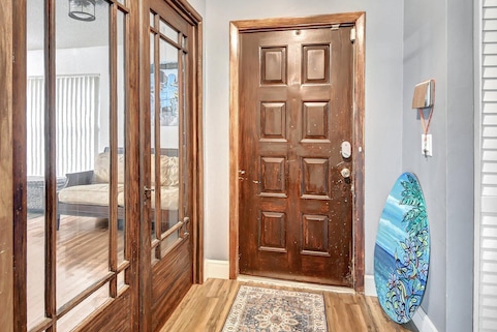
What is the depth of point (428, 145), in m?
1.913
